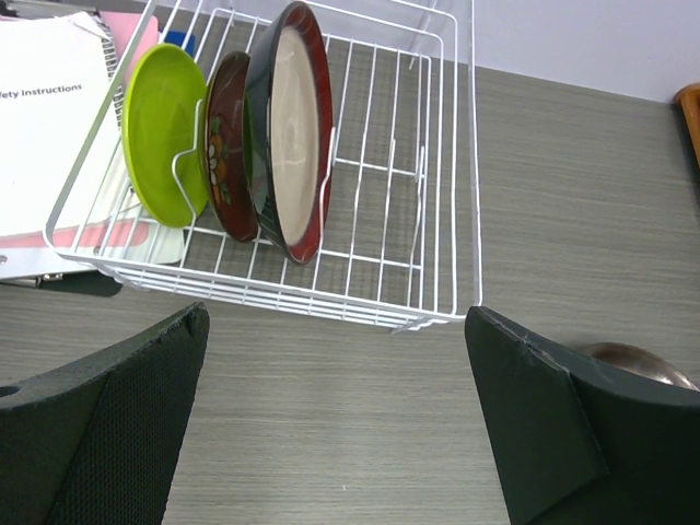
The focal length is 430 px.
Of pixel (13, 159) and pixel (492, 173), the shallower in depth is pixel (13, 159).
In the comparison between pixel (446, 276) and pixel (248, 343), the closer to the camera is pixel (248, 343).
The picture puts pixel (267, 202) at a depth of 28.0 cm.
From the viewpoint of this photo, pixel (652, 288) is 49.2 cm away.
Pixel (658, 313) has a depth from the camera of 48.0 cm.
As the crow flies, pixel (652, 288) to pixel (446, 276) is 25.4 cm.
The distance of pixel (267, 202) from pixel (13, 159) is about 27.9 cm.
